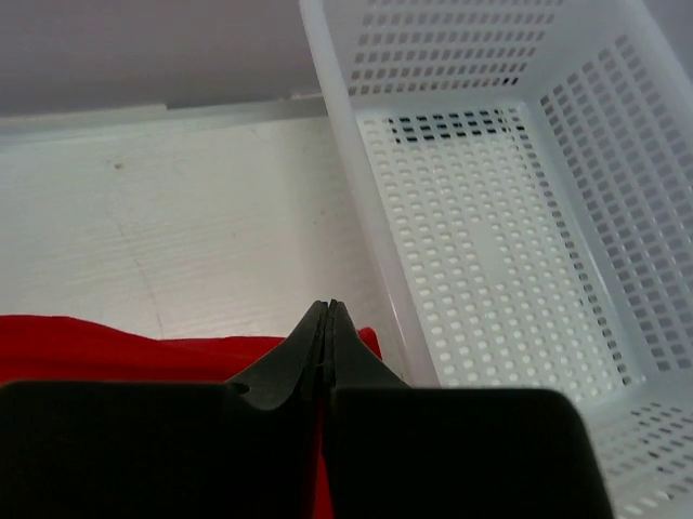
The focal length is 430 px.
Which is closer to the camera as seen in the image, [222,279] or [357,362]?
[357,362]

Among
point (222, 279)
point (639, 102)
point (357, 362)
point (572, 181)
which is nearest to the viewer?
point (357, 362)

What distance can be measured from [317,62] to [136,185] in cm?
14.8

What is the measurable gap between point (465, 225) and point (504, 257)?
4.0 centimetres

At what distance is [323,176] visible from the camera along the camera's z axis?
0.319 metres

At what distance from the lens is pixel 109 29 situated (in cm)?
25.0

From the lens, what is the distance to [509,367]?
1.006 feet

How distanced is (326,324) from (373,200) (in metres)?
0.102

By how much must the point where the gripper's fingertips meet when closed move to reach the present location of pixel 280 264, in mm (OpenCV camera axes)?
(-39, -18, 140)

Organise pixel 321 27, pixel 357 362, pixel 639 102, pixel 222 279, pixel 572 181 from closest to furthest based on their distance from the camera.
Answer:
pixel 357 362, pixel 321 27, pixel 222 279, pixel 639 102, pixel 572 181

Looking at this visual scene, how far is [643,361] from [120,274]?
1.261 feet

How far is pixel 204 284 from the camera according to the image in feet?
0.895

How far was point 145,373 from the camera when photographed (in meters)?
0.246

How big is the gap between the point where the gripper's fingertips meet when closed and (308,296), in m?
0.140

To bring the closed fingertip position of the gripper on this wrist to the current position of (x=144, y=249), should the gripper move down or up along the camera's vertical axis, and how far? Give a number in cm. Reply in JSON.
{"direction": "up", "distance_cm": 2.7}

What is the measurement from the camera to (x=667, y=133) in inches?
11.69

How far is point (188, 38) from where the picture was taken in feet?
0.894

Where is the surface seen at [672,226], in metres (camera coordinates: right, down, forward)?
(0.235, -0.029, 0.302)

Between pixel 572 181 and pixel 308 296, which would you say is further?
pixel 572 181

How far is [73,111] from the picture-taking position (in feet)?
0.967

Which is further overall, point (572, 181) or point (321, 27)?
point (572, 181)

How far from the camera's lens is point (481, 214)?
13.32 inches

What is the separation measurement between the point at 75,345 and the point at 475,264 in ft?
0.892

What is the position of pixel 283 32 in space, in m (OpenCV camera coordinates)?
(-0.044, -0.161, 0.290)

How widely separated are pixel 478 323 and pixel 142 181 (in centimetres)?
25.5

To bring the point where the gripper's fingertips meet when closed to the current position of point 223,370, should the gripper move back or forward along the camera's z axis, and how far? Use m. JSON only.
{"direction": "forward", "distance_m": 0.107}

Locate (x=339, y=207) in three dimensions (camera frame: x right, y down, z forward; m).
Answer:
(-0.005, -0.044, 0.314)
